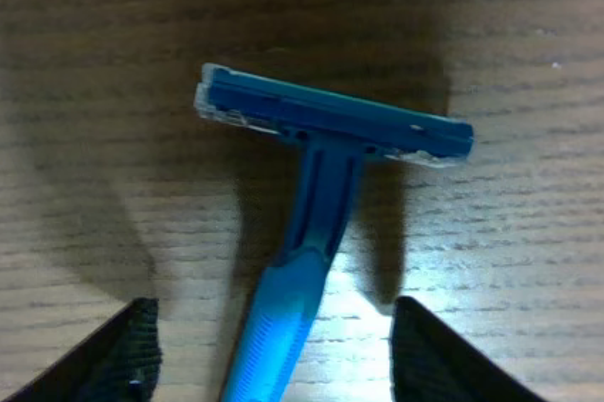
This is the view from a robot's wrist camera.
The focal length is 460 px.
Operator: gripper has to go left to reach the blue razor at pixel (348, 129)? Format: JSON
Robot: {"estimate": false}
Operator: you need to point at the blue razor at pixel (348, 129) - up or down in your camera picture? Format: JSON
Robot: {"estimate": "up"}
